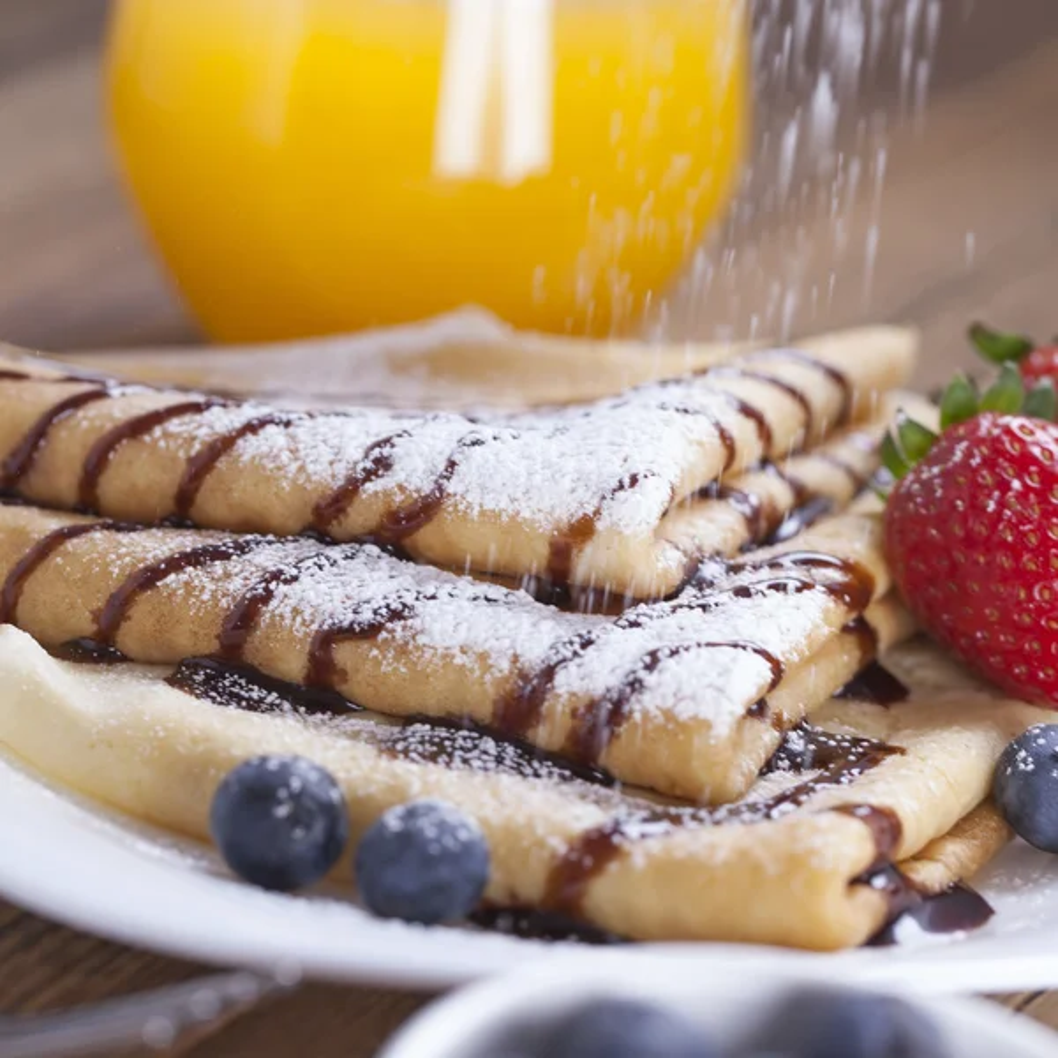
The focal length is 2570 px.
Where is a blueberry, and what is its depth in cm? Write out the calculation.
Location: (279, 822)
Edges: (221, 787), (339, 857)
Span in pixels = sqrt((339 - 221)^2 + (857 - 787)^2) = 137 px
Real span: about 1.5 cm
Distance from the camera = focal length * real span / span in pixels = 2570 * 1.5 / 137 = 28.1 cm
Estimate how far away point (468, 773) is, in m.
0.30
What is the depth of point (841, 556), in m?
0.34
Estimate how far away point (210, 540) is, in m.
0.34
